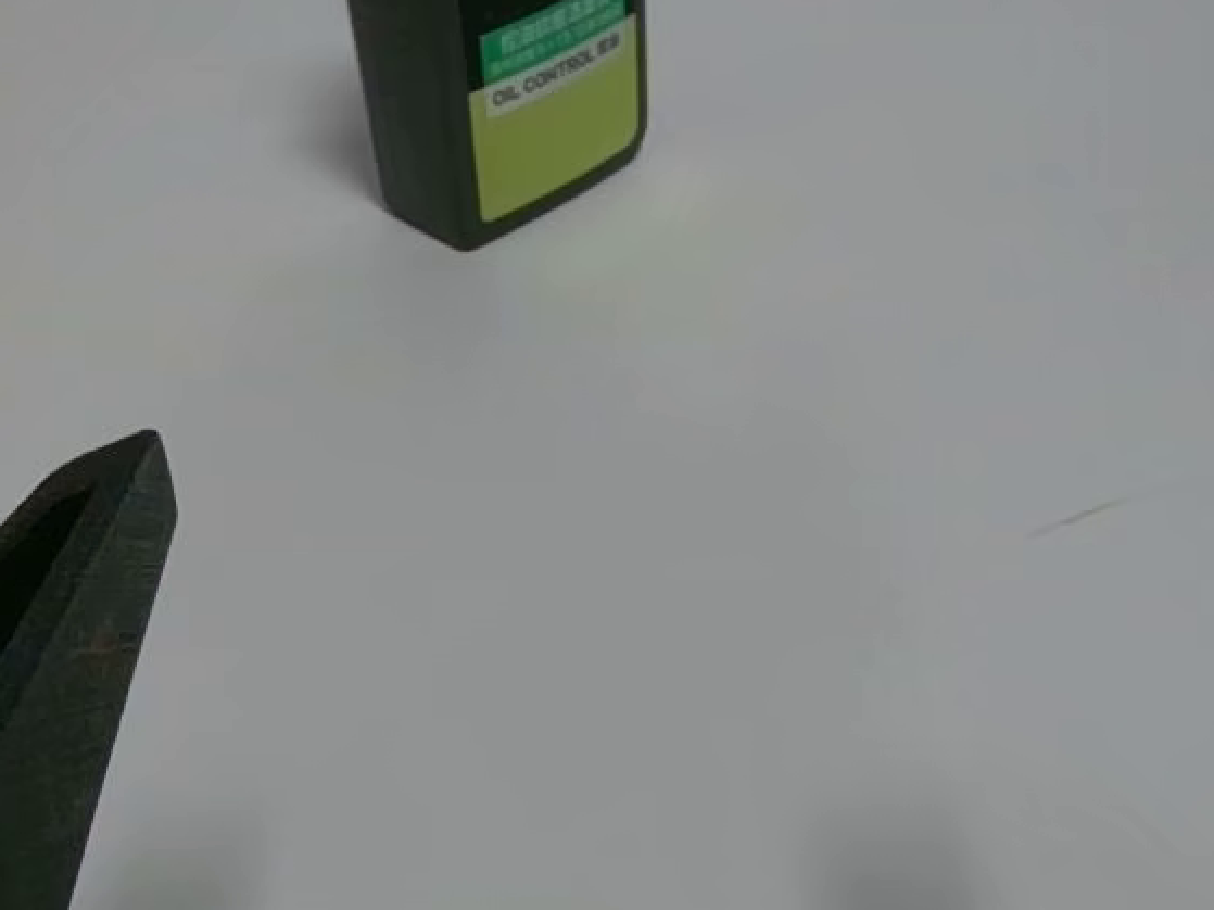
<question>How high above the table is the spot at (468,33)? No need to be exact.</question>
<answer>0.05 m</answer>
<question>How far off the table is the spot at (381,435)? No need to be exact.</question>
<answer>0.00 m</answer>
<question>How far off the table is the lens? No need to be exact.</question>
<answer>0.18 m</answer>
